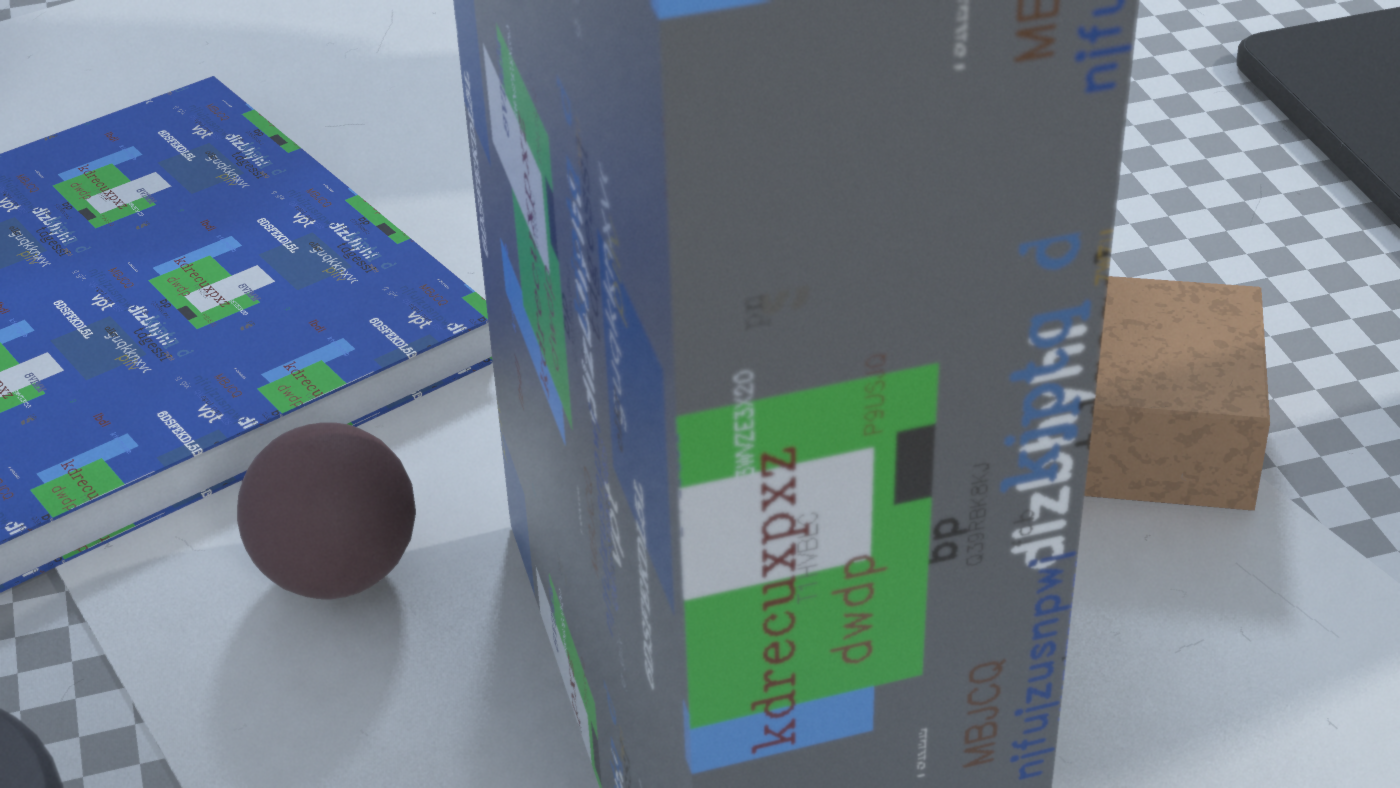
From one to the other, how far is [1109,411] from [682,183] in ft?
0.824

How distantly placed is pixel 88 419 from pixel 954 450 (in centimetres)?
28.5

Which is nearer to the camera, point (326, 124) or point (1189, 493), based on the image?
point (1189, 493)

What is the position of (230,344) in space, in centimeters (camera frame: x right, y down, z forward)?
(-11.9, -1.3, 54.8)

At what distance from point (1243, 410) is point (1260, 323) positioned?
0.114 feet

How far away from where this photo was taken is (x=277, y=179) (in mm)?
608

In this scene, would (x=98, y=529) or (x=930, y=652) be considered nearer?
(x=930, y=652)

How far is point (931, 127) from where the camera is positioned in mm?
273

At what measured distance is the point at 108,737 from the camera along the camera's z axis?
46.4cm

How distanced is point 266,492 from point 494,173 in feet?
0.330

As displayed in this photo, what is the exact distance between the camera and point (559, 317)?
37.3 centimetres

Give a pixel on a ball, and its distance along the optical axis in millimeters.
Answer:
[326,510], 468 millimeters

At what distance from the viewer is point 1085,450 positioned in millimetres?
316

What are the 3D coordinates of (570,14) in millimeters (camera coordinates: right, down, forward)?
(-18, -54, 306)

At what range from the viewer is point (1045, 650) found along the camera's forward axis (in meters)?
0.340

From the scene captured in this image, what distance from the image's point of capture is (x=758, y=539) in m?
0.308

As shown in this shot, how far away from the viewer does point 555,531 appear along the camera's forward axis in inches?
17.08
